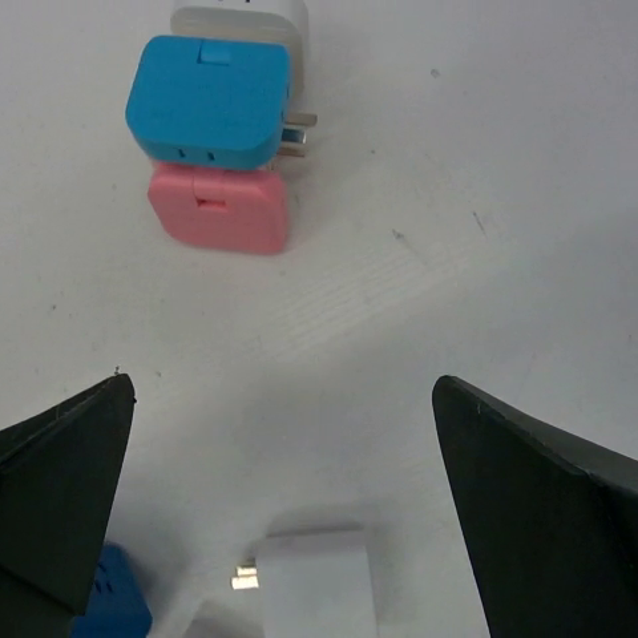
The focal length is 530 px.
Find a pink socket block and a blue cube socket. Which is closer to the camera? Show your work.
Pink socket block: at (218, 209), depth ≈ 24.5 cm
Blue cube socket: at (206, 105), depth ≈ 20.9 cm
Comparison: 20.9 < 24.5
Closer to the camera: blue cube socket
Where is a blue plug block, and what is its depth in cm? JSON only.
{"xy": [118, 612], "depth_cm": 24.2}
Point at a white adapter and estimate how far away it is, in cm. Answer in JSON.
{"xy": [313, 578], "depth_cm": 25.0}
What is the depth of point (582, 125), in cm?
27.4
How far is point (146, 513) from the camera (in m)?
0.291
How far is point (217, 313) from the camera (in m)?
0.292
